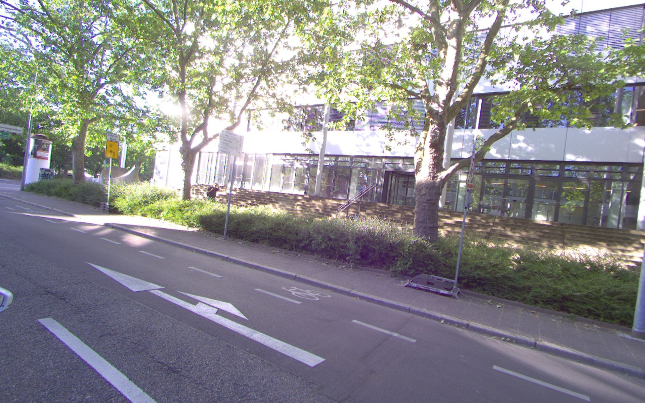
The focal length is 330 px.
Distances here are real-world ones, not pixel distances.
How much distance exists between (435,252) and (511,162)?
13.7 m

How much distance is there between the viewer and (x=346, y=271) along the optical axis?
8545 millimetres

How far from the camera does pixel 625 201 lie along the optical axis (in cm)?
1662

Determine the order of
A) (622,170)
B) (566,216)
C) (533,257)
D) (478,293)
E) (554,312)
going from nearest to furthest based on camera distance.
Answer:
(554,312) → (478,293) → (533,257) → (622,170) → (566,216)

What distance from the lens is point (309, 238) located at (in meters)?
9.84

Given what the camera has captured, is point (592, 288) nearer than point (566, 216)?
Yes

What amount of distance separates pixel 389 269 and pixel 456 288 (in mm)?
1763

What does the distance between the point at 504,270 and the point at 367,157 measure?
16641 millimetres

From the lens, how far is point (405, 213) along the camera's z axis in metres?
16.6

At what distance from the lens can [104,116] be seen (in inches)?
779

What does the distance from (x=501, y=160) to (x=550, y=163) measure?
2.37m

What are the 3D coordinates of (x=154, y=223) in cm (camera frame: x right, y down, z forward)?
(-668, 50, 1302)

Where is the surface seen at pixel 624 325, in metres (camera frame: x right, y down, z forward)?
(5.54, 2.04, 6.11)

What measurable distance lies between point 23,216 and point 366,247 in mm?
11757

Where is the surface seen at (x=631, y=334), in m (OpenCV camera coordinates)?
(5.46, 2.12, 5.89)

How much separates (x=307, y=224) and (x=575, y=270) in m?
6.74

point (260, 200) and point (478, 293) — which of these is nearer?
point (478, 293)

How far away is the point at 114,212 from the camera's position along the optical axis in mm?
15111

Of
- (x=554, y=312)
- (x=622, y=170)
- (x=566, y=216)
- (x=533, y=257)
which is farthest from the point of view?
(x=566, y=216)

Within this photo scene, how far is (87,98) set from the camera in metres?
17.5

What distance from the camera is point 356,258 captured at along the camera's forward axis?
29.1ft

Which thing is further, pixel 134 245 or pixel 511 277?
pixel 134 245

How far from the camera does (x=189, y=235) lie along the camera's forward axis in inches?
445
